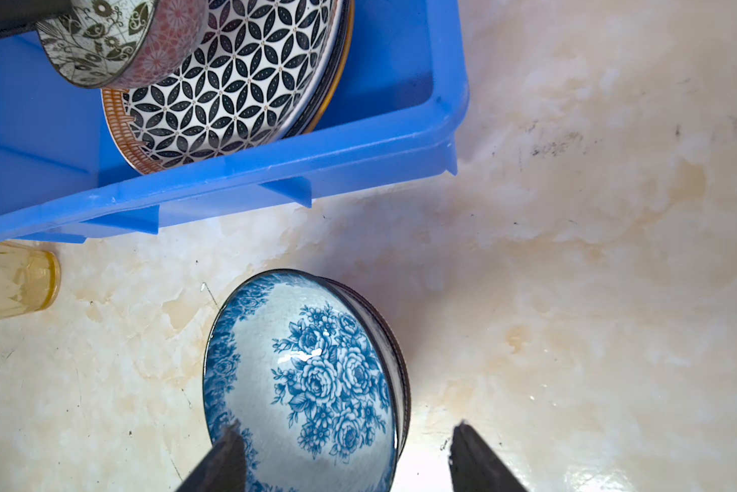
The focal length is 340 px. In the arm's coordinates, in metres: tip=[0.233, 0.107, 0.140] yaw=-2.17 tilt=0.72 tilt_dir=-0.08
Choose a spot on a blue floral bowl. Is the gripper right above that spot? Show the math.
Blue floral bowl: at (305, 372)
Spot straight below the gripper: (386, 402)
Error right in the picture ≈ -0.067 m
Error up in the picture ≈ -0.003 m
Picture right, in the arm's axes = (cos(yaw), sin(yaw)) = (cos(-2.17), sin(-2.17)) = (-0.564, -0.826)
Picture up, in the arm's axes = (-sin(yaw), cos(yaw)) = (0.826, -0.564)
Move = error right × picture right + error up × picture up = -0.067 × (-0.564, -0.826) + (-0.003) × (0.826, -0.564) = (0.035, 0.057) m
New position = tip + move = (0.233, 0.107) + (0.035, 0.057) = (0.268, 0.164) m
Length of the move = √(0.035² + 0.057²) = 0.067 m
Lined up (within 0.02 m)? 0.067 ≥ 0.02, so no
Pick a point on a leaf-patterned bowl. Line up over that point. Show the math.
Leaf-patterned bowl: at (127, 36)
Spot straight below the gripper: (386, 402)
Error right in the picture ≈ -0.166 m
Error up in the picture ≈ 0.197 m
Picture right, in the arm's axes = (cos(yaw), sin(yaw)) = (cos(-2.17), sin(-2.17)) = (-0.564, -0.826)
Picture up, in the arm's axes = (-sin(yaw), cos(yaw)) = (0.826, -0.564)
Move = error right × picture right + error up × picture up = -0.166 × (-0.564, -0.826) + 0.197 × (0.826, -0.564) = (0.256, 0.026) m
New position = tip + move = (0.233, 0.107) + (0.256, 0.026) = (0.489, 0.133) m
Length of the move = √(0.256² + 0.026²) = 0.257 m
Lined up before moving (within 0.02 m)? 0.257 ≥ 0.02, so no
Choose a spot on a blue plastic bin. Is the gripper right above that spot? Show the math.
Blue plastic bin: at (50, 183)
Spot straight below the gripper: (386, 402)
Error right in the picture ≈ -0.312 m
Error up in the picture ≈ 0.136 m
Picture right, in the arm's axes = (cos(yaw), sin(yaw)) = (cos(-2.17), sin(-2.17)) = (-0.564, -0.826)
Picture up, in the arm's axes = (-sin(yaw), cos(yaw)) = (0.826, -0.564)
Move = error right × picture right + error up × picture up = -0.312 × (-0.564, -0.826) + 0.136 × (0.826, -0.564) = (0.288, 0.181) m
New position = tip + move = (0.233, 0.107) + (0.288, 0.181) = (0.521, 0.288) m
Length of the move = √(0.288² + 0.181²) = 0.340 m
Lined up (within 0.02 m)? 0.340 ≥ 0.02, so no
